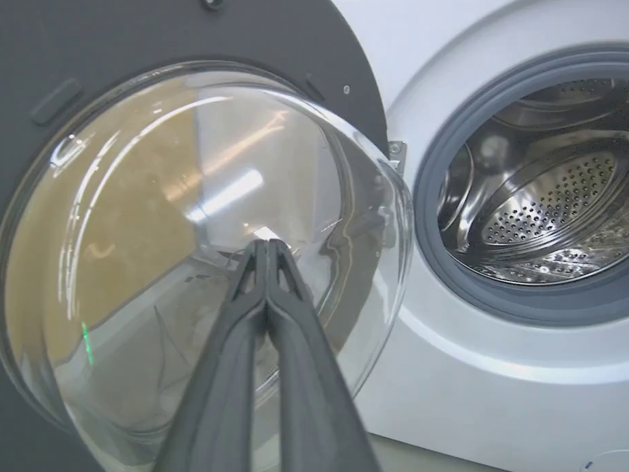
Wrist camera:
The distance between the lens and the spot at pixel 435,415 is 563 mm.
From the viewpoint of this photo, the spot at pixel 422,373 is 534 mm away.
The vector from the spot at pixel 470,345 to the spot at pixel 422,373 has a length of 82 mm.
